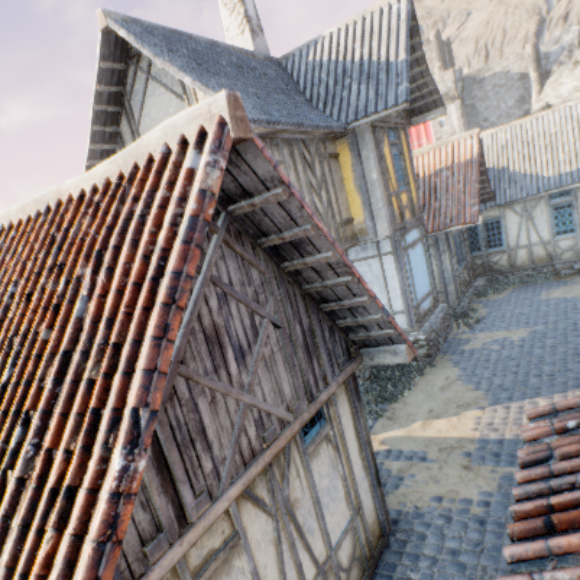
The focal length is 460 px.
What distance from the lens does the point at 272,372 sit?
15.2ft

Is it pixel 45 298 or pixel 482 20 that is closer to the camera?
pixel 45 298

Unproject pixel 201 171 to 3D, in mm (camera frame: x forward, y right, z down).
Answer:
(3181, -610, -778)

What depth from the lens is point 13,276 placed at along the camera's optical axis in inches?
166

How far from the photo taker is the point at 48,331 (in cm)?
326

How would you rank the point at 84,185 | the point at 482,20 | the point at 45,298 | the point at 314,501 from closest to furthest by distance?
the point at 45,298 < the point at 84,185 < the point at 314,501 < the point at 482,20

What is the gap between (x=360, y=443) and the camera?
6.76 m

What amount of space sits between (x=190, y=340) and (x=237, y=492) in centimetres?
138

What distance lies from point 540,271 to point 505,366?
33.0 feet

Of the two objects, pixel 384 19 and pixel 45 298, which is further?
pixel 384 19

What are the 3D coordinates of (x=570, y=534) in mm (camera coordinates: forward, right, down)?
(2397, 1402, 1246)

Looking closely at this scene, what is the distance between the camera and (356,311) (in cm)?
572

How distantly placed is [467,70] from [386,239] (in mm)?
82618

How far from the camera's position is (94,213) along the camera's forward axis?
387 centimetres

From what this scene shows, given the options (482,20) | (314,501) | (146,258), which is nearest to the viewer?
(146,258)

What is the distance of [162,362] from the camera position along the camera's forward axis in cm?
249

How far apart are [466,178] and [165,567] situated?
17914 millimetres

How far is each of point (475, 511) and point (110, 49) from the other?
1118 cm

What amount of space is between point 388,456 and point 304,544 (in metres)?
4.90

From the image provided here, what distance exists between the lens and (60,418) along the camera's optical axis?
2.65 meters

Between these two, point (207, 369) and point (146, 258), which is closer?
point (146, 258)

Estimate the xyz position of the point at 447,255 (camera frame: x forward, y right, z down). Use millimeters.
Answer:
(18332, 5665, -1140)

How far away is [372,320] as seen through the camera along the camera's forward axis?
5.76 meters
